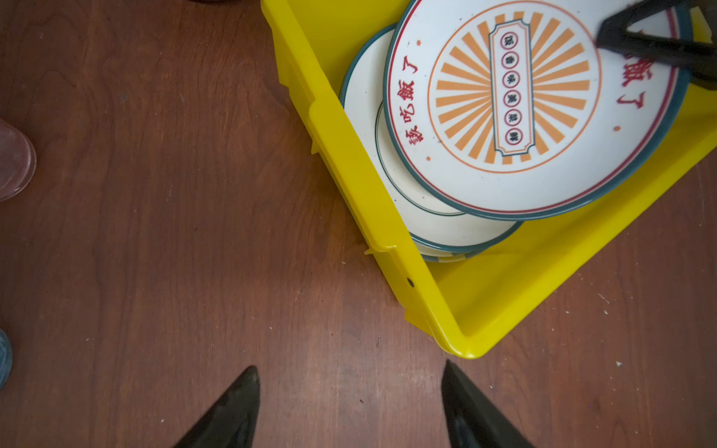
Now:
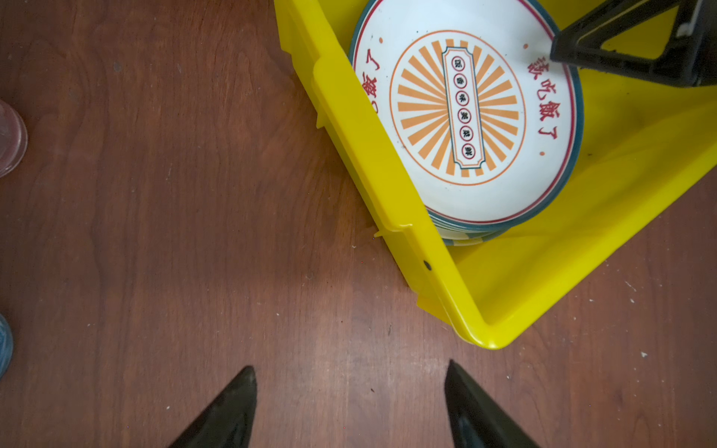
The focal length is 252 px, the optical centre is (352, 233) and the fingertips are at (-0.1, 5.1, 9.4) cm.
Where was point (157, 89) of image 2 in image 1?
[160, 117]
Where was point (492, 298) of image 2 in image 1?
[471, 310]
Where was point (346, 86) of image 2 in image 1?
[338, 126]
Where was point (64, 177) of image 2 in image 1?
[69, 198]
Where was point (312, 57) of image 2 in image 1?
[308, 98]
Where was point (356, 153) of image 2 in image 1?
[345, 183]
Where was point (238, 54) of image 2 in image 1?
[237, 85]
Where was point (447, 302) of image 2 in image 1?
[428, 316]
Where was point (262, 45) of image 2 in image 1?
[259, 77]
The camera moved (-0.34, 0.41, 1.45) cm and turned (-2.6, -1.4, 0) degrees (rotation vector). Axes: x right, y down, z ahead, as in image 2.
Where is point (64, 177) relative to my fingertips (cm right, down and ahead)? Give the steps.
Match in image 1: (69, 198)
Lens distortion: small
Without the rotation = (69, 198) rotated by (2.6, 1.4, 0) degrees = (81, 187)
Disparity in x = 81 - 64 = 17 px
Pixels from centre = 81 - 352 = -271 px
Depth = (focal length * move right - pixels from centre * move ahead) / disparity = (252 * (-0.34) - (-271) * 1.45) / 17 = (-85.68 - (-392.95)) / 17 = 307.27 / 17 = 18.1 cm
Right of the camera ~ -20.8 cm
Down from the camera ~ -3.8 cm
Offset = (right, down, depth) - fingertips = (-20.8, -3.8, 18.1) - (-0.1, 5.1, 9.4) = (-20.7, -8.9, 8.7) cm
Between the fingers? no
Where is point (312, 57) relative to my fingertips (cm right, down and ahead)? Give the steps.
Match in image 1: (308, 98)
Lens distortion: small
Without the rotation = (308, 98) rotated by (2.6, 1.4, 0) degrees = (313, 83)
Disparity in y = 83 - 57 = 26 px
Pixels from centre = 83 - 233 = -150 px
Depth = (focal length * move down - pixels from centre * move ahead) / disparity = (252 * 0.41 - (-150) * 1.45) / 26 = (103.32 - (-217.5)) / 26 = 320.82 / 26 = 12.3 cm
Right of the camera ~ -2.0 cm
Down from the camera ~ -8.1 cm
Offset = (right, down, depth) - fingertips = (-2.0, -8.1, 12.3) - (-0.1, 5.1, 9.4) = (-1.9, -13.2, 2.9) cm
Between the fingers? no
